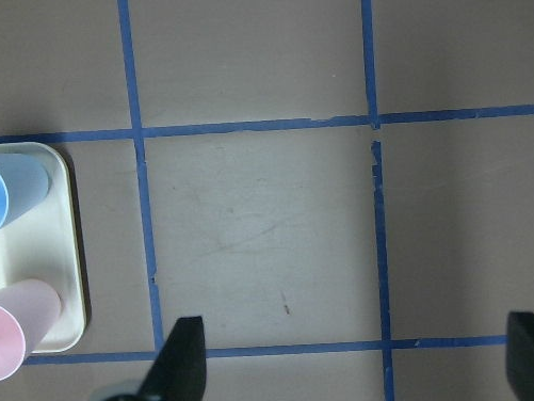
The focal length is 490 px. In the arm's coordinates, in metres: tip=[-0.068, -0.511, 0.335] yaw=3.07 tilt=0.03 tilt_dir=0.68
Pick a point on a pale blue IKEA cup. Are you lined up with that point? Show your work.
Pale blue IKEA cup: pixel (9, 182)
Spot straight below the gripper: (333, 161)
Gap right in the image ≈ -0.286 m
Gap up in the image ≈ -0.006 m
Image right, in the arm's axes = (cos(yaw), sin(yaw)) = (cos(3.07), sin(3.07)) = (-0.997, 0.072)
Image up, in the arm's axes = (-sin(yaw), cos(yaw)) = (-0.072, -0.997)
Move = gap right × image right + gap up × image up = -0.286 × (-0.997, 0.072) + (-0.006) × (-0.072, -0.997) = (0.286, -0.015) m
Target = tip + move = (-0.068, -0.511) + (0.286, -0.015) = (0.218, -0.526) m
Distance to move = √(0.286² + (-0.015)²) = 0.286 m
Lined up (within 0.02 m)? 0.286 ≥ 0.02, so no
